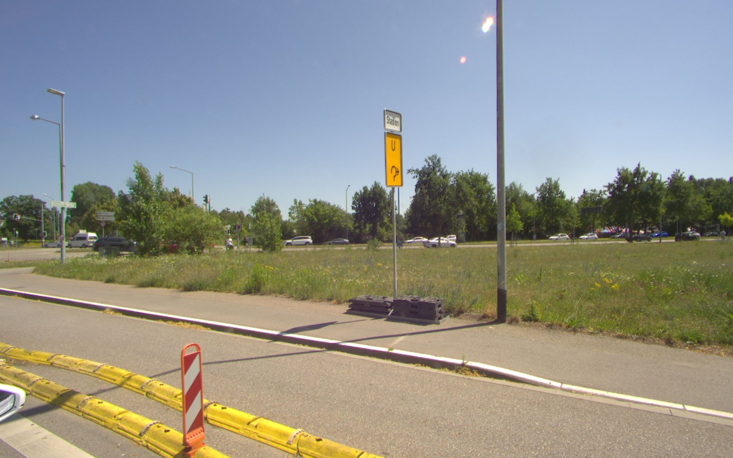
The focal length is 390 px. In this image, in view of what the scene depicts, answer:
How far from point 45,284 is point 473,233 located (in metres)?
71.1

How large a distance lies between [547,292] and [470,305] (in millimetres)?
3300

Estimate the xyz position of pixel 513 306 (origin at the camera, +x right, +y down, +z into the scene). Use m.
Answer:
(2.61, 1.33, 6.86)

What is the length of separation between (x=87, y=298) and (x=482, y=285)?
10.3 metres

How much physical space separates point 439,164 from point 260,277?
1552 inches

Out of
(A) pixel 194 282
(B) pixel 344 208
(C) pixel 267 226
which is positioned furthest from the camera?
(B) pixel 344 208

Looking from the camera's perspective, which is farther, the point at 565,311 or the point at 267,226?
the point at 267,226

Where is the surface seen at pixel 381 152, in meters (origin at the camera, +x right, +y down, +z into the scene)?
(0.27, -1.26, 6.71)

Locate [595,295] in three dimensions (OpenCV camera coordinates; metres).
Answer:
(4.61, 1.28, 7.78)

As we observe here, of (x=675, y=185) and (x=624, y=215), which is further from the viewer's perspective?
(x=675, y=185)

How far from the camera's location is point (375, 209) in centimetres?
6891

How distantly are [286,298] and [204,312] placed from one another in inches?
73.7

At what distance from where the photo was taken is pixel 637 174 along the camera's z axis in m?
52.3

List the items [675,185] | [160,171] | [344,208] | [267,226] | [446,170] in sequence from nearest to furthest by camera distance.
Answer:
[160,171] → [267,226] → [446,170] → [675,185] → [344,208]

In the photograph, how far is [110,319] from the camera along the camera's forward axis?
7.68 metres

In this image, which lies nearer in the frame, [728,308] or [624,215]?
[728,308]

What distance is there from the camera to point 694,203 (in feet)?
179

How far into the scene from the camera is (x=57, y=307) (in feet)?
30.0

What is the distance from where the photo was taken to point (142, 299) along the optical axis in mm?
9425

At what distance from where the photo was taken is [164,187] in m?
25.2

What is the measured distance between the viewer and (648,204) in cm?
5109

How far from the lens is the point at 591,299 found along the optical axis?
7.62m

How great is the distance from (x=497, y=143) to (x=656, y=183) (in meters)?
59.5
